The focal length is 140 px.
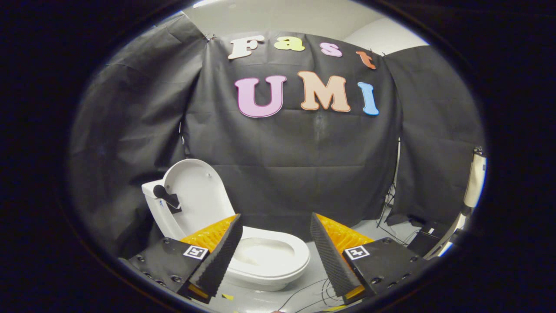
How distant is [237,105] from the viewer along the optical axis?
75.2 cm

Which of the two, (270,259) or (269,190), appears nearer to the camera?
(270,259)

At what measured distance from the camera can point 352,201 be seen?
2.873 feet

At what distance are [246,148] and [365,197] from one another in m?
0.902

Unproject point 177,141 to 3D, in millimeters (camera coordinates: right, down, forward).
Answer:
(-619, -141, 671)

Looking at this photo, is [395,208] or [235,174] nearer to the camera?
[235,174]

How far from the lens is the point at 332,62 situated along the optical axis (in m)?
0.708

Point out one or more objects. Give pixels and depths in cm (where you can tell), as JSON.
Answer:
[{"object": "small dark box", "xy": [423, 239]}, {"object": "black cloth wall", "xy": [295, 174], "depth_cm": 81.3}, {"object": "tank", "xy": [150, 191]}, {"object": "seat", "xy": [299, 257], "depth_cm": 38.4}, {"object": "pale floor", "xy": [382, 232], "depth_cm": 84.5}, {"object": "open bowl", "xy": [265, 251], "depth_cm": 50.1}]

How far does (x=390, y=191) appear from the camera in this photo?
0.977 metres

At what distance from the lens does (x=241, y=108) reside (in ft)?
2.468

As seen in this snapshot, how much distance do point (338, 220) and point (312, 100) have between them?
3.084ft

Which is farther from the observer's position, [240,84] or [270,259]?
[240,84]

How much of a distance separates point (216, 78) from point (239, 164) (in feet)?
2.261

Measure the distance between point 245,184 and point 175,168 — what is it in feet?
1.566

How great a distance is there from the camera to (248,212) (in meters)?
0.844

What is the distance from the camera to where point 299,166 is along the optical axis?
0.808 m

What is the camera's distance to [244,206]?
0.838m

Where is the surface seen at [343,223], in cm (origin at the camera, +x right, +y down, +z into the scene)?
(46.6, 52.7, 91.1)
